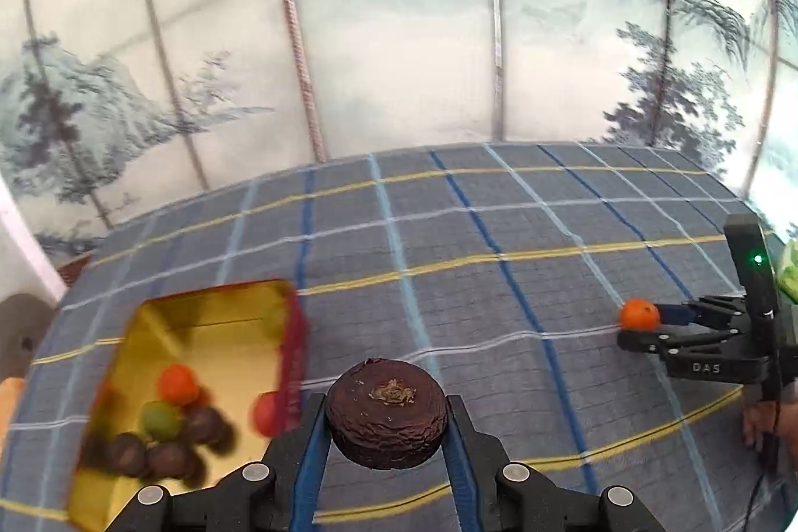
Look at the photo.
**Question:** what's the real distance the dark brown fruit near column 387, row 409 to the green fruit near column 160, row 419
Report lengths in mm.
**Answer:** Approx. 229 mm

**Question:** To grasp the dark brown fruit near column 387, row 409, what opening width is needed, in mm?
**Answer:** Approx. 36 mm

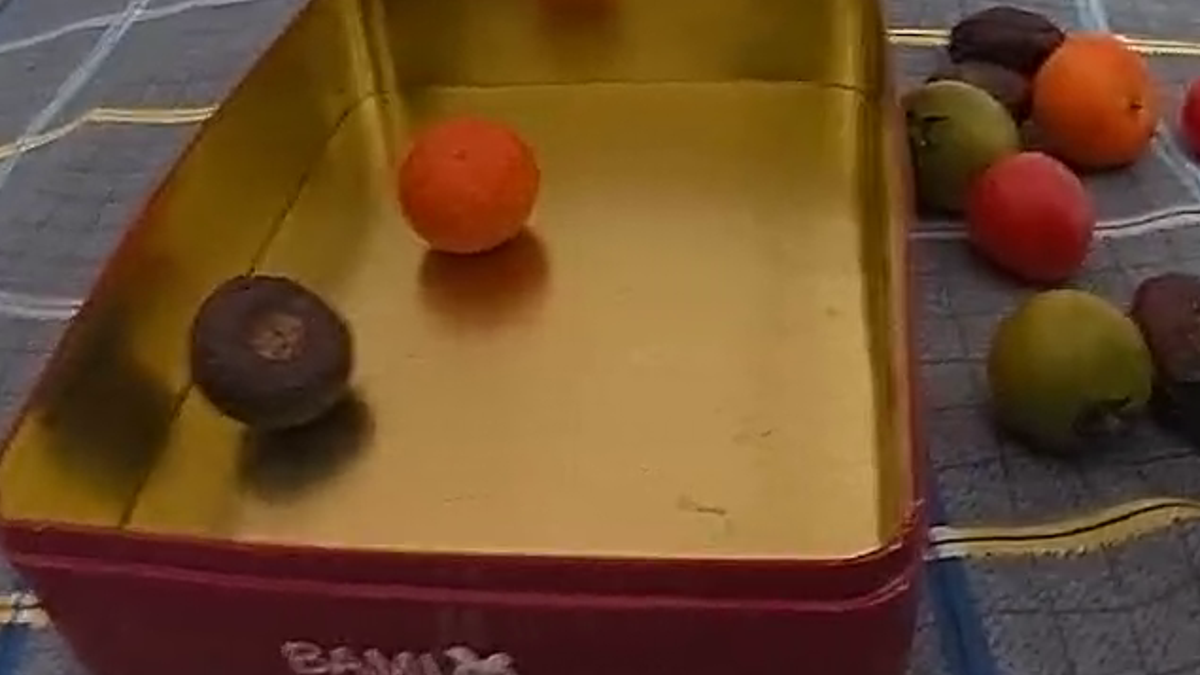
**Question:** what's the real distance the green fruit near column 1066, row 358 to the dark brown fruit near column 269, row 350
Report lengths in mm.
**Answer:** Approx. 177 mm

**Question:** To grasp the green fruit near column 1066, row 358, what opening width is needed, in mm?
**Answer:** Approx. 36 mm

